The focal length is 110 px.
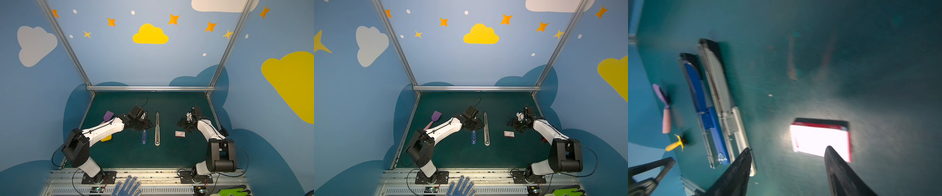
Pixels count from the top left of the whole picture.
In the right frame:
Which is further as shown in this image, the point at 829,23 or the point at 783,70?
the point at 783,70

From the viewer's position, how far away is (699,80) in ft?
0.891

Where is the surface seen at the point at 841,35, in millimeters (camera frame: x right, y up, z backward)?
(59, 54, -118)

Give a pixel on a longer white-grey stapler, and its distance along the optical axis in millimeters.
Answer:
(723,88), 217 millimeters

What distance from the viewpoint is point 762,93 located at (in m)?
0.189

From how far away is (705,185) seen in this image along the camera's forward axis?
439mm

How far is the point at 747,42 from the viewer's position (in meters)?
0.184

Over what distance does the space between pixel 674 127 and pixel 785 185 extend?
573mm

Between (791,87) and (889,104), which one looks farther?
(791,87)

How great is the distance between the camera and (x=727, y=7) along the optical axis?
0.191m

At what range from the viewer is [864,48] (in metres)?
0.110

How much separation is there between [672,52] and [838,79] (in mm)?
480

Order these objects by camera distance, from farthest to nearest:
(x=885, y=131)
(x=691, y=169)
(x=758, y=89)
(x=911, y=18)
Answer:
(x=691, y=169) → (x=758, y=89) → (x=885, y=131) → (x=911, y=18)

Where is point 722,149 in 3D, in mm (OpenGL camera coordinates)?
(-166, -147, -287)

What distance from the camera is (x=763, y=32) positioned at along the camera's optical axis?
0.540 feet

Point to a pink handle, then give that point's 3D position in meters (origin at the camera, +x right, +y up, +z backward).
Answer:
(666,121), at (-0.505, -0.130, -0.466)

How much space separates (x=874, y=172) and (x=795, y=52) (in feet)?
0.540

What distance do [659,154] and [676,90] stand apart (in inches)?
17.62

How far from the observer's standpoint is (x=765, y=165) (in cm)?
22.6

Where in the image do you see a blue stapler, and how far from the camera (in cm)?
(708, 115), 27.7 cm
